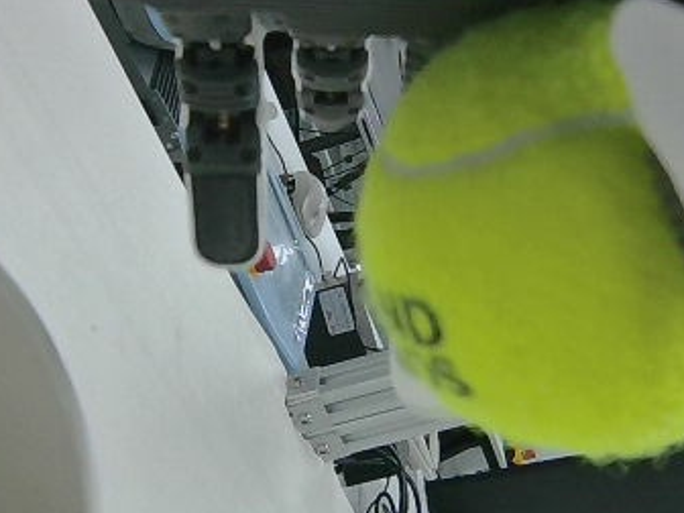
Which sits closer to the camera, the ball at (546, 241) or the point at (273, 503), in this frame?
The ball at (546, 241)
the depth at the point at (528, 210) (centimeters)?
9.7 centimeters
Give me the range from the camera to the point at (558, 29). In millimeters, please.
96 millimeters
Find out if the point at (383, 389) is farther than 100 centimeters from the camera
No
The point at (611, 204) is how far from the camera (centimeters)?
9.4 centimeters
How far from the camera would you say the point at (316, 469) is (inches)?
26.6 inches
